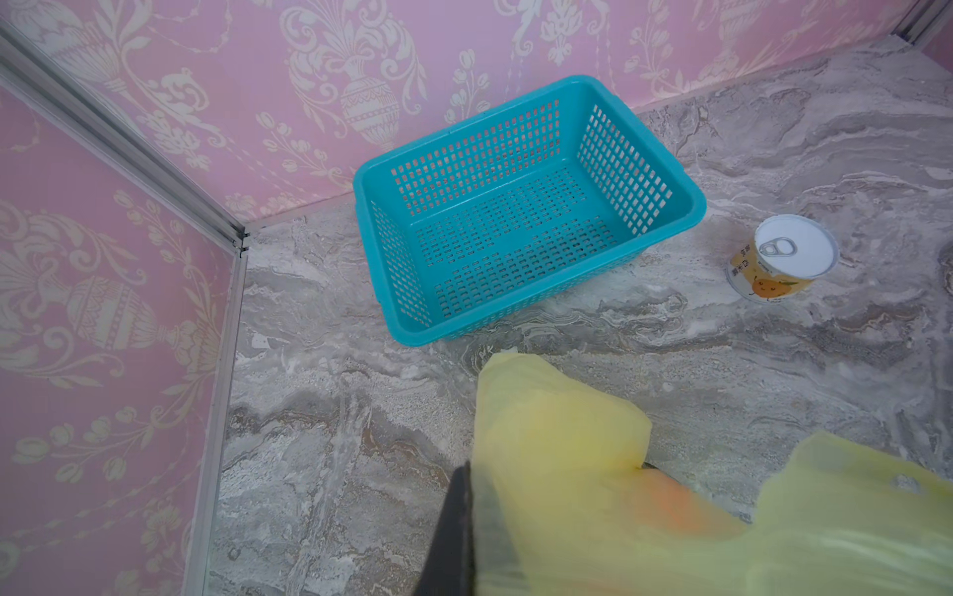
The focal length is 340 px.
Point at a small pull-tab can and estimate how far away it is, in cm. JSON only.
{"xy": [789, 253], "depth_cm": 35.2}
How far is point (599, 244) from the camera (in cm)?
45.8
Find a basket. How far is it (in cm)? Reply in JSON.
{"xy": [531, 197], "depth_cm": 50.8}
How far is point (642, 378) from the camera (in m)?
0.380
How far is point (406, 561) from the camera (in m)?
0.342
